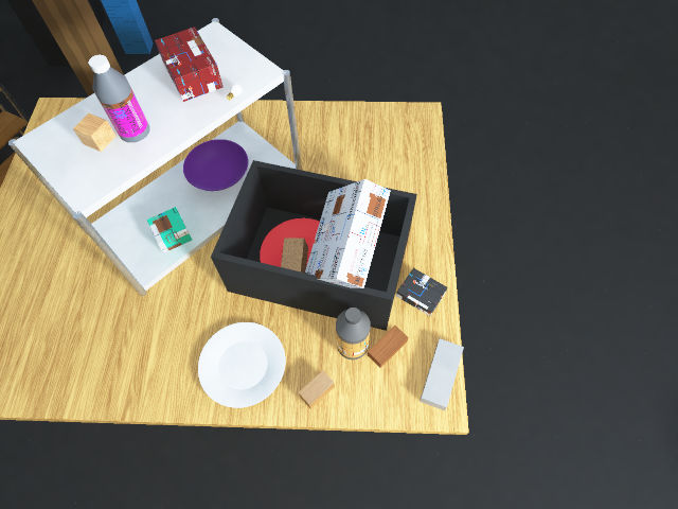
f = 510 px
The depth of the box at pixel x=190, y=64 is one hundred one centimetres.
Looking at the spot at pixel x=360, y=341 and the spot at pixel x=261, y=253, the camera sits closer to the spot at pixel x=360, y=341.
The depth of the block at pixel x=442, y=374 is one hundred seven centimetres.
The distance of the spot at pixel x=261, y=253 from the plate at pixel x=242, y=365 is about twenty-seven centimetres.
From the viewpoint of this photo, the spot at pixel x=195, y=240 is one hundred twenty-five centimetres away.
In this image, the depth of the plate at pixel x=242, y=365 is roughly one hundred eleven centimetres.
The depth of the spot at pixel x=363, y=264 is ninety-seven centimetres.
